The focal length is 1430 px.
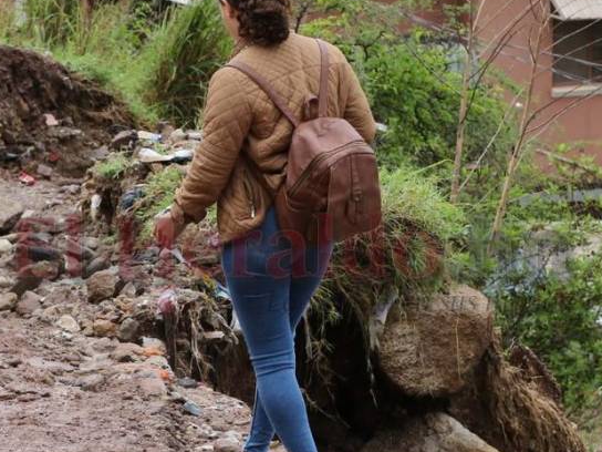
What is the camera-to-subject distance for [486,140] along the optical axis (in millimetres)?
10374

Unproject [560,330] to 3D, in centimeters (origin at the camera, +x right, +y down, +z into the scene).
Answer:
(186, 75, 1027)

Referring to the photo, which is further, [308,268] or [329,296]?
[329,296]

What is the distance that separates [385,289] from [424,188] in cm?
56

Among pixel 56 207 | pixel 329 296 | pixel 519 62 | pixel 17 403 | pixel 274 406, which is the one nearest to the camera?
pixel 274 406

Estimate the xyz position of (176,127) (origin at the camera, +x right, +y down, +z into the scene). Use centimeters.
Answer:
(-86, -67, 983)

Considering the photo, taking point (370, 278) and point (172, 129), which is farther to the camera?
point (172, 129)

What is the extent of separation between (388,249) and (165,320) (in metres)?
1.10

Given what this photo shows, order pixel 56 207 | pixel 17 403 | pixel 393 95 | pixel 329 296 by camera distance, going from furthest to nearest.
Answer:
pixel 393 95, pixel 56 207, pixel 329 296, pixel 17 403

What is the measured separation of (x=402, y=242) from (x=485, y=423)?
1275 mm

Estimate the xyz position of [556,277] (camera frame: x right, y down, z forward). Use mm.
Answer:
(1827, 368, 10230)

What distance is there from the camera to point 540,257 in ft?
33.2

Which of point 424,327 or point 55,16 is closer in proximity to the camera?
point 424,327

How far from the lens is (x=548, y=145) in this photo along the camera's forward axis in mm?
12265

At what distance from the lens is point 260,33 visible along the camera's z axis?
13.8 feet

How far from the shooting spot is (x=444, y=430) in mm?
6925

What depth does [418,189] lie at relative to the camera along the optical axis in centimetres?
688

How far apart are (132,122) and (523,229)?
275 centimetres

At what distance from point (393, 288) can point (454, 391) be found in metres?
0.64

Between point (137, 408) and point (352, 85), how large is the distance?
1.64 m

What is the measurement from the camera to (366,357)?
6806mm

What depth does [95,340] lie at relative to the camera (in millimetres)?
6155

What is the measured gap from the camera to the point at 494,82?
11.1 m
